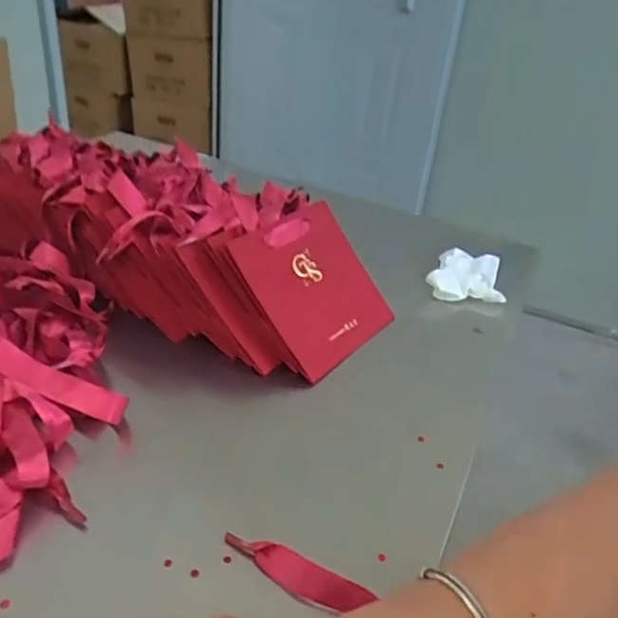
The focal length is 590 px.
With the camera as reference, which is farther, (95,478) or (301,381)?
(301,381)

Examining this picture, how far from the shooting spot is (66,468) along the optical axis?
43.4 centimetres

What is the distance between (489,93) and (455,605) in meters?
0.347

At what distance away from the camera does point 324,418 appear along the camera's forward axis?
0.514 metres

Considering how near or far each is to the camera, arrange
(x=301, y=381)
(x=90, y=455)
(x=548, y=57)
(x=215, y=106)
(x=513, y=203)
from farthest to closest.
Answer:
(x=215, y=106), (x=513, y=203), (x=301, y=381), (x=90, y=455), (x=548, y=57)

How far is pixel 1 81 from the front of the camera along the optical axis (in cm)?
82.5

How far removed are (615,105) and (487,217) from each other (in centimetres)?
23.2

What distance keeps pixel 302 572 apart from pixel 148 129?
2.481m

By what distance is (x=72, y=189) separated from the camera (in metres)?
0.577

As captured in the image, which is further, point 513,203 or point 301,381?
point 513,203

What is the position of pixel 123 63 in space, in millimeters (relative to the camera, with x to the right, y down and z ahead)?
(-751, -993, 2349)

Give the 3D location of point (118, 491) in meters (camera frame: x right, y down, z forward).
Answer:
(-0.146, 0.140, 0.451)

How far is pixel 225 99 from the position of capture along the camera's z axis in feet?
6.885

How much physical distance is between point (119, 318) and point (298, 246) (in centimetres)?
18.0

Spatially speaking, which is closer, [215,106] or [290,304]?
[290,304]

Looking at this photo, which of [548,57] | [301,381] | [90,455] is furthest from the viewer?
[301,381]

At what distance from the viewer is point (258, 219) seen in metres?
0.512

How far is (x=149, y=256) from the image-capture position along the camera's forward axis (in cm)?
53.2

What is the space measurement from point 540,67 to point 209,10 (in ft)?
5.844

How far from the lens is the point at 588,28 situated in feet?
1.187

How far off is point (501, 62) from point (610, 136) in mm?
237

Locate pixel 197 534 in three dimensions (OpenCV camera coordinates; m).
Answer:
(-0.089, 0.179, 0.471)

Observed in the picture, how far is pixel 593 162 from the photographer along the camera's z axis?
0.599m
